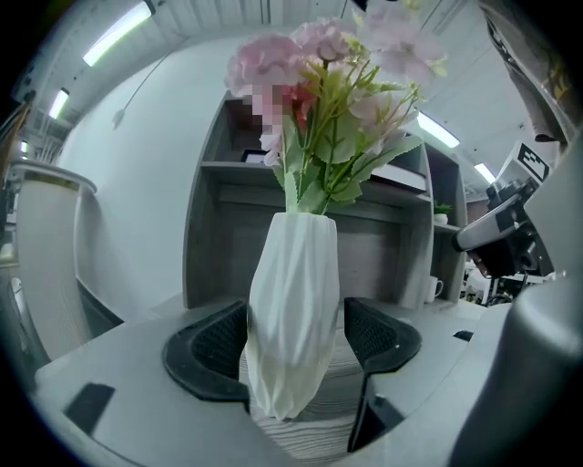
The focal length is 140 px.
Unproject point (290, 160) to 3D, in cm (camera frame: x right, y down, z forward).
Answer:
(-0.2, -4.4, 7.8)

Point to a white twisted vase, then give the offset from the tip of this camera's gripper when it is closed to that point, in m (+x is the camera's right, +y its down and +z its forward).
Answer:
[296, 310], offset (-0.007, -0.013, -0.043)

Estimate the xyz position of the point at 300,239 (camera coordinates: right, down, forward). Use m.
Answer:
(0.003, 0.003, 0.073)

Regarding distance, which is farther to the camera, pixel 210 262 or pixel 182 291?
pixel 210 262

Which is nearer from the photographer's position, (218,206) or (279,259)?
(279,259)

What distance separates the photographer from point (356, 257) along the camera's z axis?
1.324ft

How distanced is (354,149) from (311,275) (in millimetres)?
78

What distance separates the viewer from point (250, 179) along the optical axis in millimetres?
325

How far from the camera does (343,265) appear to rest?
40.1 cm

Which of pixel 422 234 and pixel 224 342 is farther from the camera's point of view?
pixel 422 234

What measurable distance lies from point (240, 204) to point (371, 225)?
40.7cm

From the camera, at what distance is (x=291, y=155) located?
0.076 m

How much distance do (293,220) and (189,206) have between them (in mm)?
286

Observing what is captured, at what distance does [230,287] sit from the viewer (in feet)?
1.211

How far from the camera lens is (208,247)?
1.086 feet

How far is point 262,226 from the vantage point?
1.259ft

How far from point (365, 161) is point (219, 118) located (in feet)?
1.291

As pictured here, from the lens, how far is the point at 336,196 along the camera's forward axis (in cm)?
8.8
